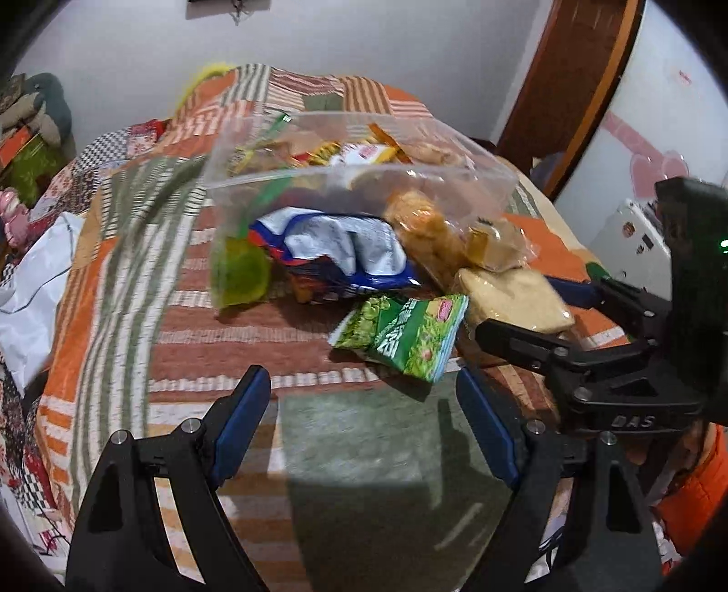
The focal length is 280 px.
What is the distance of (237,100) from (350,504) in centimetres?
62.6

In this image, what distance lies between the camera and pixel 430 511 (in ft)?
0.327

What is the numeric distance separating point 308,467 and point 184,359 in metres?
0.097

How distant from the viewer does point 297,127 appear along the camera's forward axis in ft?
0.851

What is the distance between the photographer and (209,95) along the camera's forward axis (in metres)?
0.477

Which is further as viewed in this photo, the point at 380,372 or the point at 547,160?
the point at 547,160

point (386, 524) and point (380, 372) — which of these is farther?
point (380, 372)

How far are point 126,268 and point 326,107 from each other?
0.539m

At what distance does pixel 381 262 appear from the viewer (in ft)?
0.519

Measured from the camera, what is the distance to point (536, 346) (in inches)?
4.27

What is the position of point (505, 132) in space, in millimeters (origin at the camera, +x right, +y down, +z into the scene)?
(1165, -1338, 1819)

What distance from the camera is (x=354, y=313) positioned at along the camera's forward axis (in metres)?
0.163

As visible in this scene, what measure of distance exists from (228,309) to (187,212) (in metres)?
0.136

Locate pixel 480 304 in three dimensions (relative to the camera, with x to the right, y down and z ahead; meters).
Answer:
(0.065, 0.006, 0.148)

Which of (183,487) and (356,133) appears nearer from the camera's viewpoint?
(183,487)

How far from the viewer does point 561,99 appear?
3.983 feet

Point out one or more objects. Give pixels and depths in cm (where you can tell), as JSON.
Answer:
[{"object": "white plastic bag", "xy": [32, 292]}, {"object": "clear plastic bin", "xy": [482, 182]}, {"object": "blue-and-white bag", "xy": [346, 256], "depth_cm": 14.8}, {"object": "green snack pack", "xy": [404, 334], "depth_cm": 14.1}, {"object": "square wrapped noodle block", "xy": [515, 292], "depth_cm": 16.0}]

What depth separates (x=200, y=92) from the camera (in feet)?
1.657
